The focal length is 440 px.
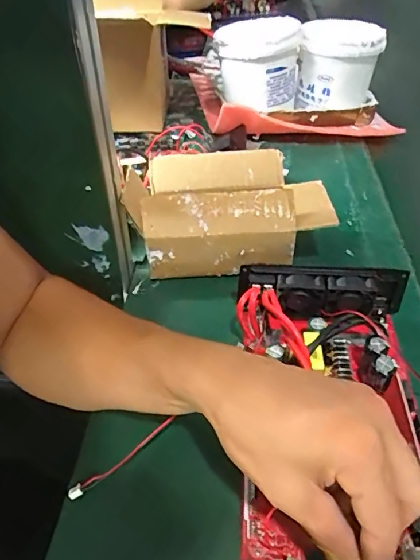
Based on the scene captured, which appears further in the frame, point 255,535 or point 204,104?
point 204,104

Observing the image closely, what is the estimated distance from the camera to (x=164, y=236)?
0.41 meters

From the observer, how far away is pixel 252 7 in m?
1.24

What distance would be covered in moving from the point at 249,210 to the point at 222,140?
0.23 meters

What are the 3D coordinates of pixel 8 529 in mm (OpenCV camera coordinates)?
(-202, 251, 441)

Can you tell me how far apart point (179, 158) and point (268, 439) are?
33.8 centimetres

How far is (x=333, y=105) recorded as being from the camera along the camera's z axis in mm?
665

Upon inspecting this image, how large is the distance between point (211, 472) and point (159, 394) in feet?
0.27

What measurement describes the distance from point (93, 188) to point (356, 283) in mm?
222

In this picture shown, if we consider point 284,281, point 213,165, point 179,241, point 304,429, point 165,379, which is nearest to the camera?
point 304,429

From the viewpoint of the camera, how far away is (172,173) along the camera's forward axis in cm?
47.3

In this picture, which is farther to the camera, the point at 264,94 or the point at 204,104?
the point at 204,104

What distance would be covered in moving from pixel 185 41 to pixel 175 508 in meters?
1.71

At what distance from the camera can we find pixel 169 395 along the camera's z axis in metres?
0.27

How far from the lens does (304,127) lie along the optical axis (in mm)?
642

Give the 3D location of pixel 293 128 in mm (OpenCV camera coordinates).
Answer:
(121, -220, 637)

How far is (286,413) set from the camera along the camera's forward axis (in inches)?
8.39

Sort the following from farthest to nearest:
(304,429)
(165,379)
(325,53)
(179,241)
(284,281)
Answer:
1. (325,53)
2. (179,241)
3. (284,281)
4. (165,379)
5. (304,429)

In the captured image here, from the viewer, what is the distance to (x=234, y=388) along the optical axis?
0.767ft

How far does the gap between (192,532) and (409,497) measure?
14.5cm

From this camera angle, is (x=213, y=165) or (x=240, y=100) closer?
(x=213, y=165)

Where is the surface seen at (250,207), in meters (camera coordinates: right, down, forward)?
(0.038, -0.068, 0.413)

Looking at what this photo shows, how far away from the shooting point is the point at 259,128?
0.64 meters
